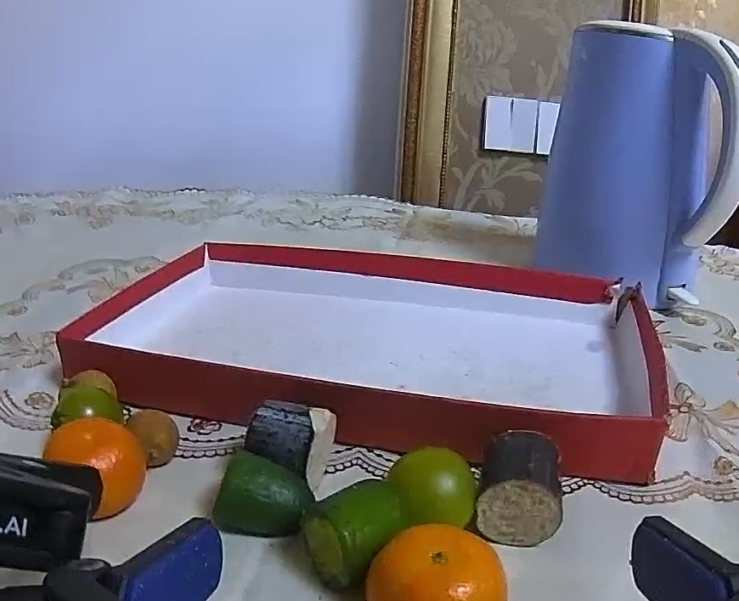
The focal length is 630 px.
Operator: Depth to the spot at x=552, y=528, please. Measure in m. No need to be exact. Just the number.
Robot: 0.22
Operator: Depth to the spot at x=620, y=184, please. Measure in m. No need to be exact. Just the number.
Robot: 0.47
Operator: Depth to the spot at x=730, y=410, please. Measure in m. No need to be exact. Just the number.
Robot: 0.33
